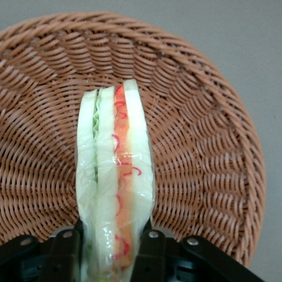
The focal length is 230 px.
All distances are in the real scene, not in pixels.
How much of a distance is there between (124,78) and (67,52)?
0.057m

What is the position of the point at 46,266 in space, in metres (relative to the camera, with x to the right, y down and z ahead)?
(-0.036, 0.048, 0.085)

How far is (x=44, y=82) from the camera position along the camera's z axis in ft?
0.705

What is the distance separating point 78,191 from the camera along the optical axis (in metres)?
0.137

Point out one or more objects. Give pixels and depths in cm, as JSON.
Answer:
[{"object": "sandwich", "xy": [115, 159], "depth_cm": 14.1}]

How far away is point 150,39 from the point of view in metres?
0.175

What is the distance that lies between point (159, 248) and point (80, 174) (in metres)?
0.065

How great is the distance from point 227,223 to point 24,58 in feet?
0.742

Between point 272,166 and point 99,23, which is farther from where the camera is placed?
point 272,166

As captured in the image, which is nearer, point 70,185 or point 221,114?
point 221,114

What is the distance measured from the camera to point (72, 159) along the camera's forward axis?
22.5cm

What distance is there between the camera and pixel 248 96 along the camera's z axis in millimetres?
249

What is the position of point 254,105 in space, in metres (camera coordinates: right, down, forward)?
(0.123, -0.038, 0.250)

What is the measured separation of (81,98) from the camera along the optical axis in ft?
0.717

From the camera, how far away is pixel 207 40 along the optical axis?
241 mm

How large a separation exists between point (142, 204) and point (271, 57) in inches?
8.70

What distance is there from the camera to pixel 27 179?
0.722 feet

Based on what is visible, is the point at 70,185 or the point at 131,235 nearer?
the point at 131,235
